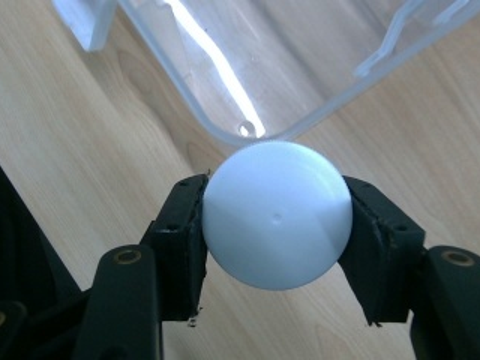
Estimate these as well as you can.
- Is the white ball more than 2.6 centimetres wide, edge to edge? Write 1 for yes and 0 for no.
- 1
